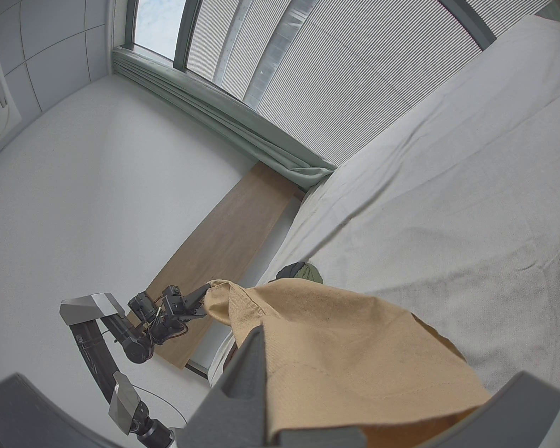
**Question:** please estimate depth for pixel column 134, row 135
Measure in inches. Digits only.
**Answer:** 43.5

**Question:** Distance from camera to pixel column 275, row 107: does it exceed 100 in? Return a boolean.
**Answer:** False

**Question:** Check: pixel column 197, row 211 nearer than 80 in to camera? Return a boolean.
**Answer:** True

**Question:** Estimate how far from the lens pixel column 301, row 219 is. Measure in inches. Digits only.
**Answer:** 44.2

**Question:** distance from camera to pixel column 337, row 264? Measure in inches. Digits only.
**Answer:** 20.7

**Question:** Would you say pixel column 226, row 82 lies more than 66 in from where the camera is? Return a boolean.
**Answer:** False

